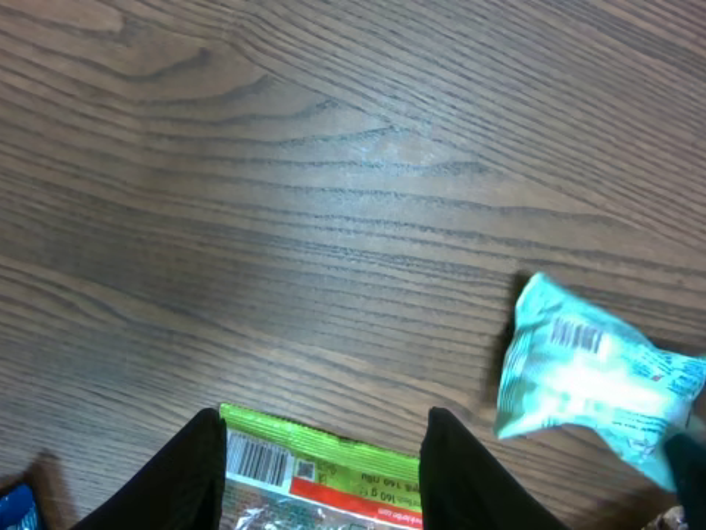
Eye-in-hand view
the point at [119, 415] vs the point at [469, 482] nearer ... the point at [469, 482]
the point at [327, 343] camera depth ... 25 cm
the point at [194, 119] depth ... 22 cm
